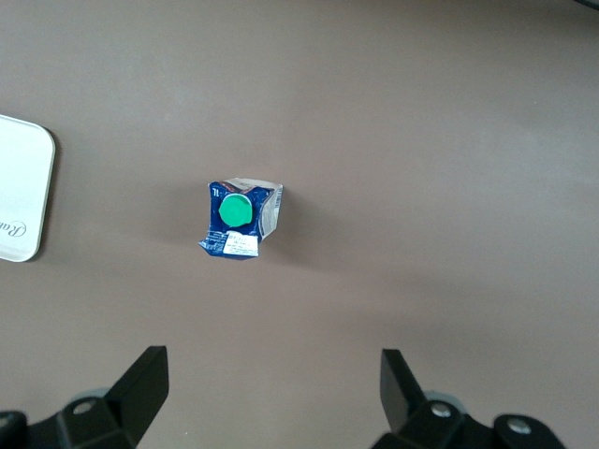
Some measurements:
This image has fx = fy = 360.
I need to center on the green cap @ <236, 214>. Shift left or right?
Left.

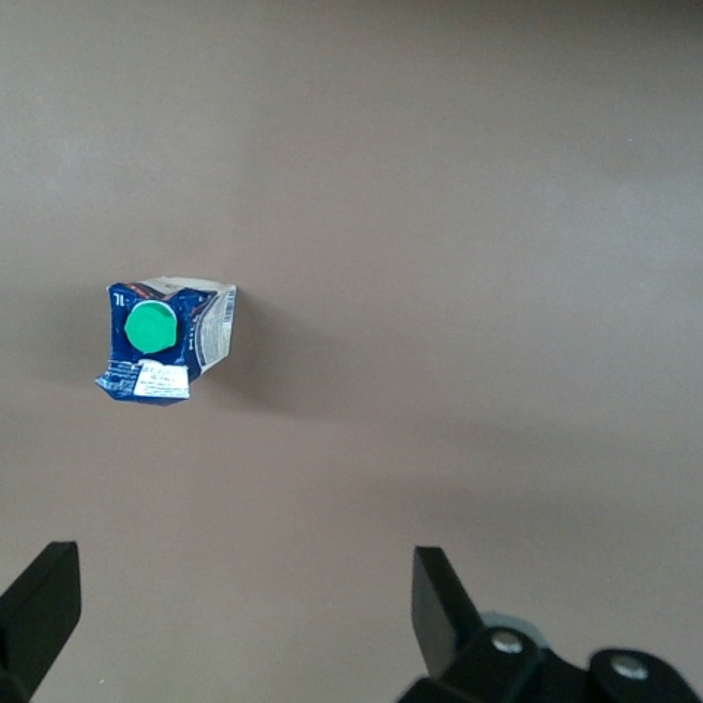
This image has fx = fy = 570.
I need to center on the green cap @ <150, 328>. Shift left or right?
Left.

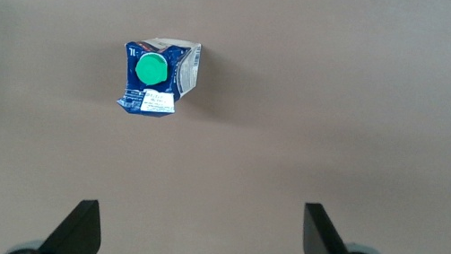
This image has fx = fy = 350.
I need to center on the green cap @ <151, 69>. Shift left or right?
Left.

